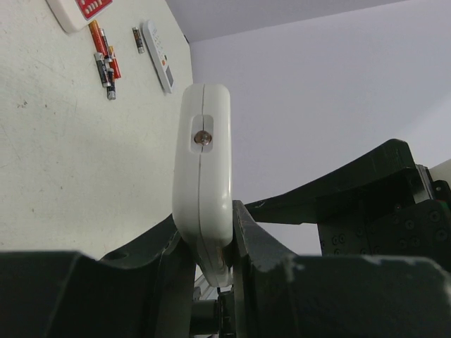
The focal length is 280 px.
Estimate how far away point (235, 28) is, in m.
0.89
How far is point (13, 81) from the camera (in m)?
0.23
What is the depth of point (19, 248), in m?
0.22
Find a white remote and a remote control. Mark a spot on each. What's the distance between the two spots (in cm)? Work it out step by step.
White remote: pixel (152, 40), depth ≈ 51.9 cm
Remote control: pixel (74, 14), depth ≈ 29.8 cm
Gap across the image ≈ 8.2 cm
Depth gap = 51.9 - 29.8 = 22.1 cm
Distance = √(gap across the image² + depth gap²) = √(8.2² + 22.1²) = 23.6 cm
